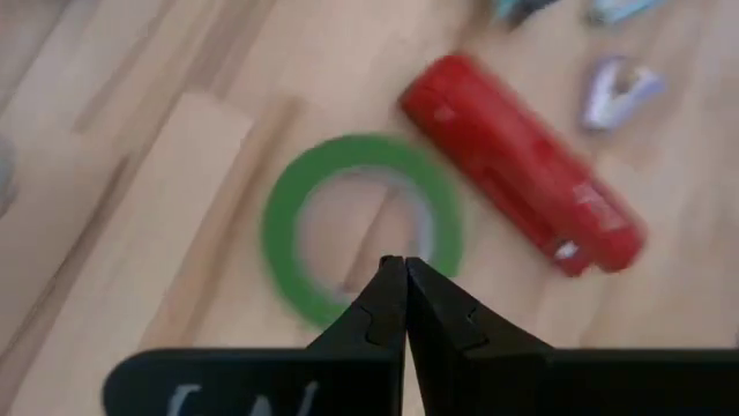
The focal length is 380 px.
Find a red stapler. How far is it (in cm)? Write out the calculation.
Pixel: (465, 109)
Edges: (426, 71), (623, 268)
Apparent span = sqrt((623 - 426)^2 + (268 - 71)^2) = 279 px
Physical span: about 16.4 cm
Distance from the camera = focal length * physical span / apparent span = 380 * 16.4 / 279 = 22.3 cm
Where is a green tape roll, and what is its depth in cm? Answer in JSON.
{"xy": [352, 151], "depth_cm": 21.4}
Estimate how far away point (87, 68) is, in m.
0.204
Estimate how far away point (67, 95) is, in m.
0.202
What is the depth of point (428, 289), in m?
0.083
